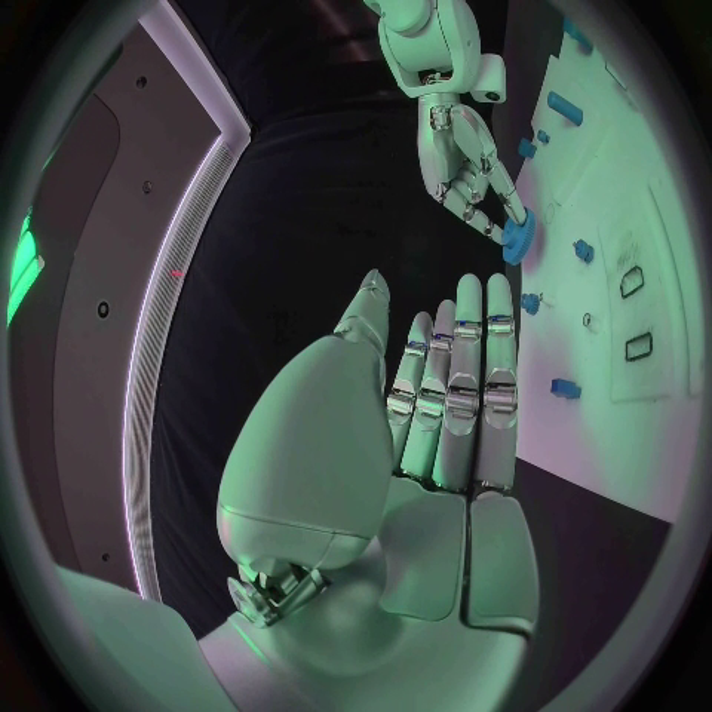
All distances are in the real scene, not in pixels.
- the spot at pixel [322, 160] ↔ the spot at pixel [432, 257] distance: 27.3 inches.
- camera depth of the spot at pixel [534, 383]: 7.8 inches.
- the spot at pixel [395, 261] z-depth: 24.9 inches.
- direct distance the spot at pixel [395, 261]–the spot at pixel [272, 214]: 24.8 inches.
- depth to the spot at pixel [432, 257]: 23.9 inches.
